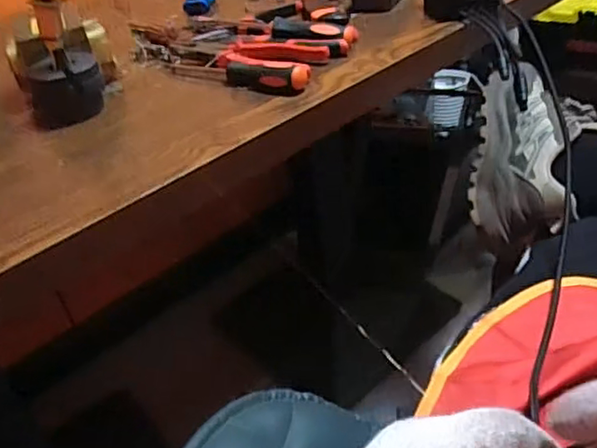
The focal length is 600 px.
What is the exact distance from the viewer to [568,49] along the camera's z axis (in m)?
1.16

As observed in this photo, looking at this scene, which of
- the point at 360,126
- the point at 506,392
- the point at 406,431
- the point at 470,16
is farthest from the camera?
the point at 360,126

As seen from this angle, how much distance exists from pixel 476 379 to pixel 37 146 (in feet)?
1.41

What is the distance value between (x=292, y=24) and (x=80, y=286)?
80.5 centimetres

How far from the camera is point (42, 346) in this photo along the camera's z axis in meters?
1.17

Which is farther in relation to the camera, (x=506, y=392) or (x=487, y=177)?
(x=487, y=177)

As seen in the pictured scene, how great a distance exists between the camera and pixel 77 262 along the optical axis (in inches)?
47.91

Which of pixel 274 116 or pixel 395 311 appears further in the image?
pixel 395 311

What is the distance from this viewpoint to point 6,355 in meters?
1.08

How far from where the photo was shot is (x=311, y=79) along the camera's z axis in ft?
1.98

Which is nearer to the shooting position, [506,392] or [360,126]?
[506,392]

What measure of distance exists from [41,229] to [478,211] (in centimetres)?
46.0

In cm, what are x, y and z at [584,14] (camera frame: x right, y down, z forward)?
(53.6, -39.3, 112.0)

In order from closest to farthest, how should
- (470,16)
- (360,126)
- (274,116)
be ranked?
1. (274,116)
2. (470,16)
3. (360,126)

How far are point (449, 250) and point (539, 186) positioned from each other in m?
0.69

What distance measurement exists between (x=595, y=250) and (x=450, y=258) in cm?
70.4

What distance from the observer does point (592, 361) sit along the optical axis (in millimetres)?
421

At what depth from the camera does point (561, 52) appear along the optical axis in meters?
1.17

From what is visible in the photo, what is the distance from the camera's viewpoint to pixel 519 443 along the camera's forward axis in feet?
0.90

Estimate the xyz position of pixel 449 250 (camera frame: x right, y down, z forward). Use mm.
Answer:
(338, 59, 1336)

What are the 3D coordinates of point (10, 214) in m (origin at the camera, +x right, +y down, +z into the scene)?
(-0.226, -0.008, 0.469)

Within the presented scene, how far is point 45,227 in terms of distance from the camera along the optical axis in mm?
441

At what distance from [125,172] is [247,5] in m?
0.42
